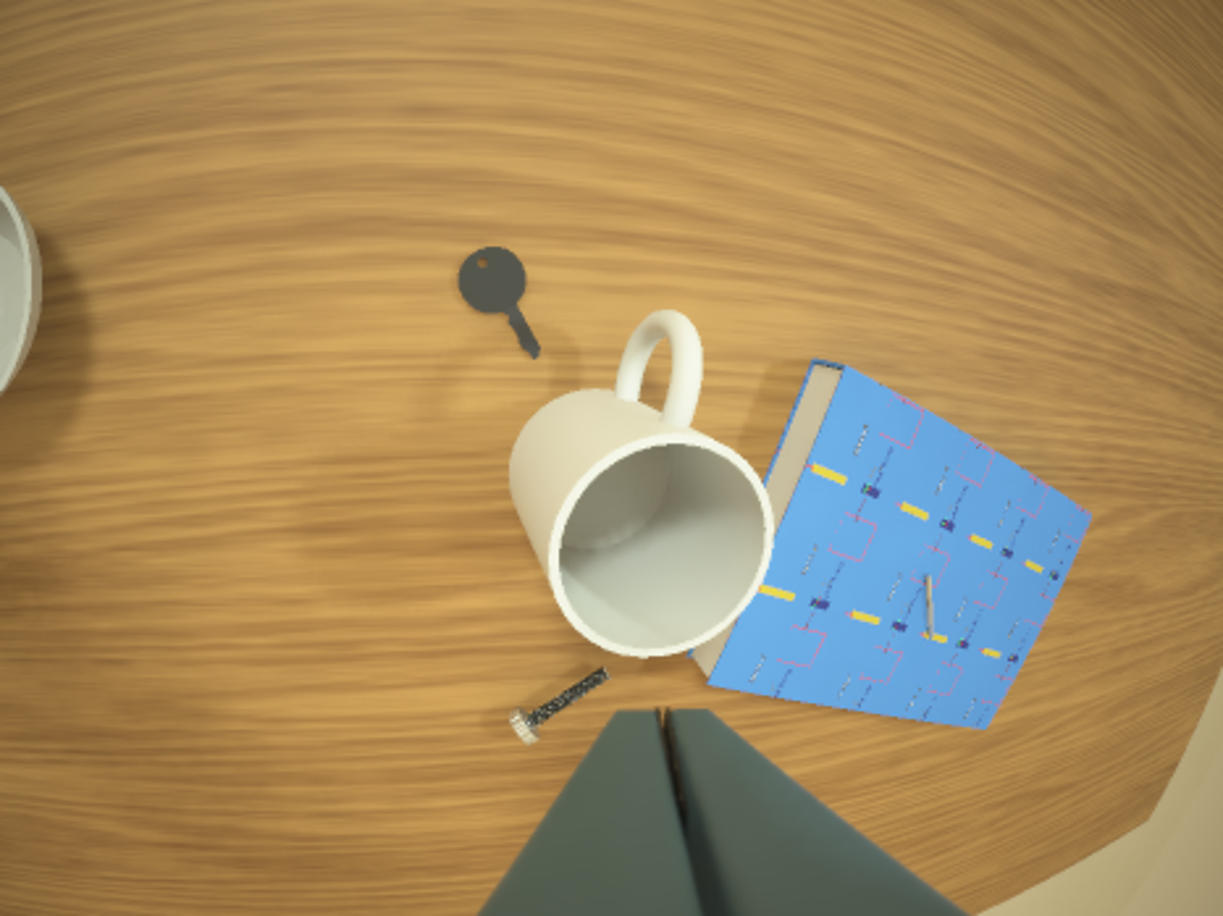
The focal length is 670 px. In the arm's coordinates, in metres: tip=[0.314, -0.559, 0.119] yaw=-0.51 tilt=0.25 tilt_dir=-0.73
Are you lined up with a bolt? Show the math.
Bolt: pixel (552, 704)
Where the gripper would land: (503, 449)
Gap right in the picture ≈ 0.016 m
Gap up in the picture ≈ -0.124 m
Picture right, in the arm's axes = (cos(yaw), sin(yaw)) = (cos(-0.51), sin(-0.51)) = (0.873, -0.488)
Picture up, in the arm's axes = (-sin(yaw), cos(yaw)) = (0.488, 0.873)
Move = gap right × picture right + gap up × picture up = 0.016 × (0.873, -0.488) + (-0.124) × (0.488, 0.873) = (-0.047, -0.116) m
New position = tip + move = (0.314, -0.559) + (-0.047, -0.116) = (0.267, -0.675) m
Length of the move = √((-0.047)² + (-0.116)²) = 0.125 m
Lined up (within 0.02 m)? 0.125 ≥ 0.02, so no
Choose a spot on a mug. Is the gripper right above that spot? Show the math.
Mug: pixel (646, 513)
Where the gripper would land: (503, 449)
Gap right in the picture ≈ 0.063 m
Gap up in the picture ≈ -0.032 m
Picture right, in the arm's axes = (cos(yaw), sin(yaw)) = (cos(-0.51), sin(-0.51)) = (0.873, -0.488)
Picture up, in the arm's axes = (-sin(yaw), cos(yaw)) = (0.488, 0.873)
Move = gap right × picture right + gap up × picture up = 0.063 × (0.873, -0.488) + (-0.032) × (0.488, 0.873) = (0.039, -0.059) m
New position = tip + move = (0.314, -0.559) + (0.039, -0.059) = (0.353, -0.618) m
Length of the move = √(0.039² + (-0.059)²) = 0.071 m
Lined up (within 0.02 m)? 0.071 ≥ 0.02, so no
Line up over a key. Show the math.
Key: pixel (497, 290)
Where the gripper would land: (503, 449)
Gap right in the picture ≈ -0.001 m
Gap up in the picture ≈ 0.067 m
Picture right, in the arm's axes = (cos(yaw), sin(yaw)) = (cos(-0.51), sin(-0.51)) = (0.873, -0.488)
Picture up, in the arm's axes = (-sin(yaw), cos(yaw)) = (0.488, 0.873)
Move = gap right × picture right + gap up × picture up = -0.001 × (0.873, -0.488) + 0.067 × (0.488, 0.873) = (0.032, 0.059) m
New position = tip + move = (0.314, -0.559) + (0.032, 0.059) = (0.346, -0.500) m
Length of the move = √(0.032² + 0.059²) = 0.067 m
Lined up before moving (within 0.02 m)? 0.067 ≥ 0.02, so no
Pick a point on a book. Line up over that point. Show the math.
Book: pixel (875, 552)
Where the gripper would land: (503, 449)
Gap right in the picture ≈ 0.176 m
Gap up in the picture ≈ -0.053 m
Picture right, in the arm's axes = (cos(yaw), sin(yaw)) = (cos(-0.51), sin(-0.51)) = (0.873, -0.488)
Picture up, in the arm's axes = (-sin(yaw), cos(yaw)) = (0.488, 0.873)
Move = gap right × picture right + gap up × picture up = 0.176 × (0.873, -0.488) + (-0.053) × (0.488, 0.873) = (0.128, -0.132) m
New position = tip + move = (0.314, -0.559) + (0.128, -0.132) = (0.442, -0.691) m
Length of the move = √(0.128² + (-0.132)²) = 0.184 m
Lined up before moving (within 0.02 m)? 0.184 ≥ 0.02, so no
